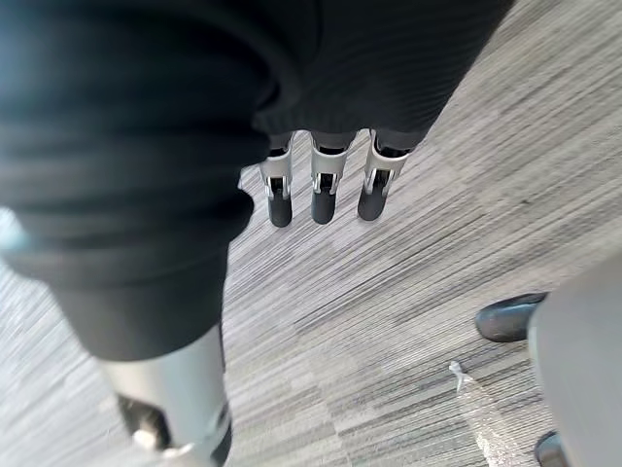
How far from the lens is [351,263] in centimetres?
64.0

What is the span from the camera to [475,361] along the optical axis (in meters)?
0.522

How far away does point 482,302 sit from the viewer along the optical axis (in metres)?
0.524

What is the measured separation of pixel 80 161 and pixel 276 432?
0.796 meters

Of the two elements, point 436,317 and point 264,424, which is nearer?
point 436,317

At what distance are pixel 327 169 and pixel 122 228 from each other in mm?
122

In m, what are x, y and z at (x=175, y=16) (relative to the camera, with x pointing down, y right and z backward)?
(-0.029, -0.016, -0.037)

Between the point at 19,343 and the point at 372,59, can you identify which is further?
the point at 19,343

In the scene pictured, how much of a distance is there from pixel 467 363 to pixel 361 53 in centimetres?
59.9

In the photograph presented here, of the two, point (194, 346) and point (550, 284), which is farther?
point (550, 284)

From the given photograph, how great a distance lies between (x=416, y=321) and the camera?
1.879 feet

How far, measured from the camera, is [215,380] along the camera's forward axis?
0.067 meters

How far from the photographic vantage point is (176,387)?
58 millimetres

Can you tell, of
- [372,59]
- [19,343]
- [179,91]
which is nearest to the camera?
[179,91]

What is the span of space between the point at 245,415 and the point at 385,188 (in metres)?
0.763

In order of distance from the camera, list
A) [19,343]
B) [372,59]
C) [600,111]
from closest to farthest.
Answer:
1. [372,59]
2. [600,111]
3. [19,343]

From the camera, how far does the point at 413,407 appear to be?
56.1 cm

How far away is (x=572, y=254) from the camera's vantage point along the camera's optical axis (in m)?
0.456

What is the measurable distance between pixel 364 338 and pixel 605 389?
0.475 m

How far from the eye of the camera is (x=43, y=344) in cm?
123.3

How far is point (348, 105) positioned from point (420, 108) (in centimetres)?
2.3

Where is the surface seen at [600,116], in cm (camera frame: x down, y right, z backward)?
(-20.3, 46.2, -45.1)

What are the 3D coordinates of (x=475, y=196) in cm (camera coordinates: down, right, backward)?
(-8.9, 30.7, -52.8)
